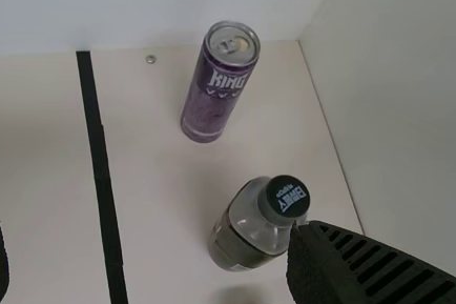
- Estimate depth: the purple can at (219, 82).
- approximately 40.9 cm
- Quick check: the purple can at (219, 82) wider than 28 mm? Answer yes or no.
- yes
